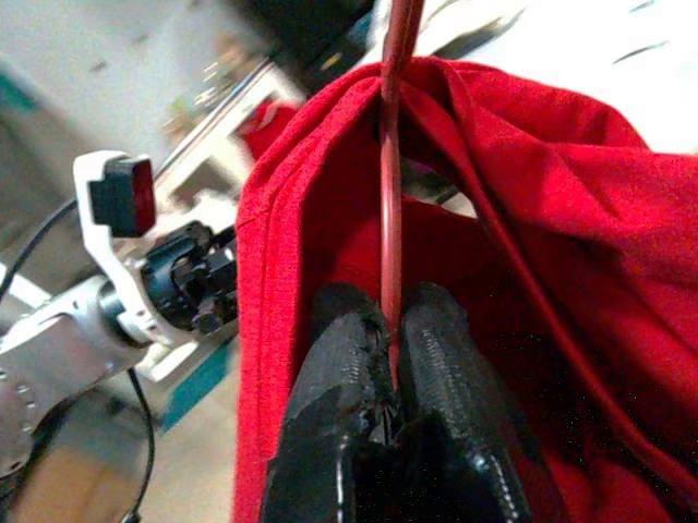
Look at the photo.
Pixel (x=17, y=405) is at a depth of 0.26 meters.
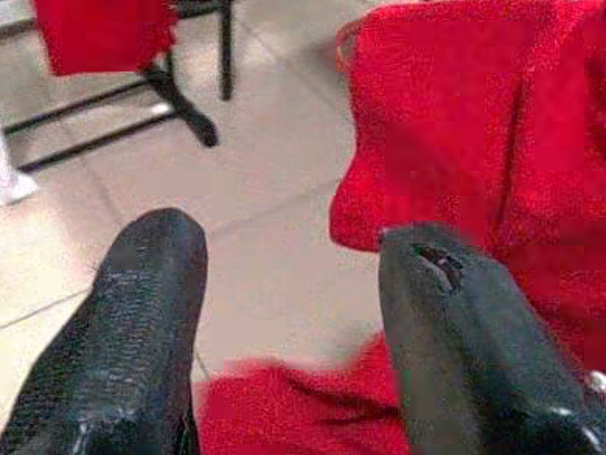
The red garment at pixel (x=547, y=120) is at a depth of 0.26 meters.
